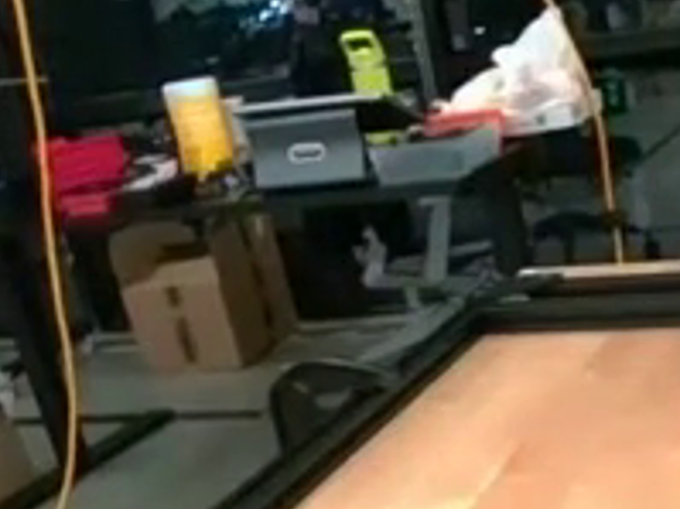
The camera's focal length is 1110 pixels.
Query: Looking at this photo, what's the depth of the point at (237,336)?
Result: About 3.40 metres
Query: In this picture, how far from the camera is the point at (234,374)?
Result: About 3.44 metres
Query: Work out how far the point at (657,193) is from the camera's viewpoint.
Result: About 3.44 metres
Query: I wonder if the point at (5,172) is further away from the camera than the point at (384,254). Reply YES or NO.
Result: NO
